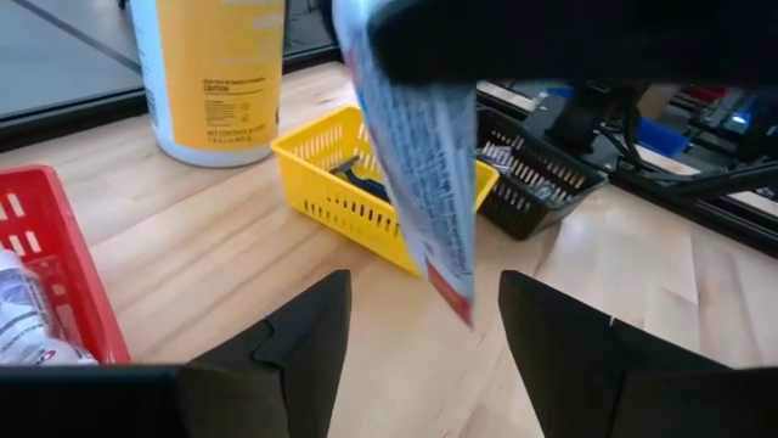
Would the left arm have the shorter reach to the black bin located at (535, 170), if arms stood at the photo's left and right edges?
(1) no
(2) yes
1
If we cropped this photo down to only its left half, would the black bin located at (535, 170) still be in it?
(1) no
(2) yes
1
